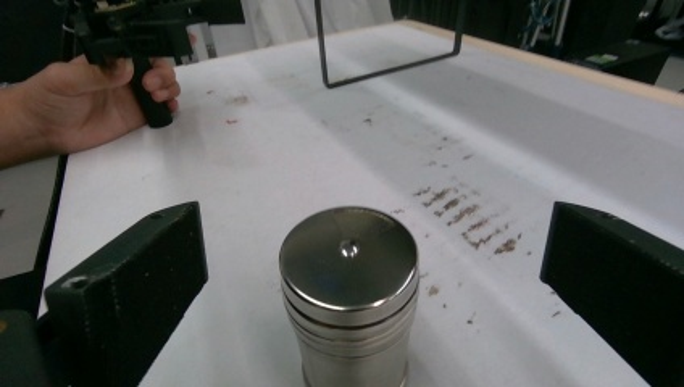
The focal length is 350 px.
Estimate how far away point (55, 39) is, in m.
1.47
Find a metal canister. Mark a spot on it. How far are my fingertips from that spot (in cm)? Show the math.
Where the fingertips would meet: at (369, 213), depth: about 11.2 cm
Metal canister: at (350, 250), depth: about 10.1 cm
Ahead = object depth - fingertip depth = 10.1 - 11.2 = -1.1 cm
Right of the fingertips: about -0.6 cm
Down from the fingertips: about 1.0 cm
Total distance = sqrt(ahead^2 + right^2 + down^2) = sqrt((-1.1)^2 + (-0.6)^2 + 1.0^2) = 1.6 cm
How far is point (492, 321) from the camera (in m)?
0.17
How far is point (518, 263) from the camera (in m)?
0.19
